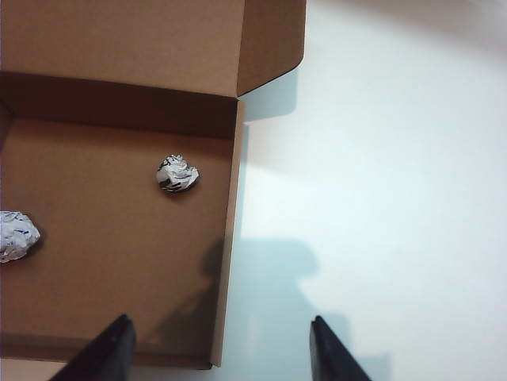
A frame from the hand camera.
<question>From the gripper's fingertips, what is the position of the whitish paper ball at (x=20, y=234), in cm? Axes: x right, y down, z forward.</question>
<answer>(-16.3, -0.5, 16.5)</answer>
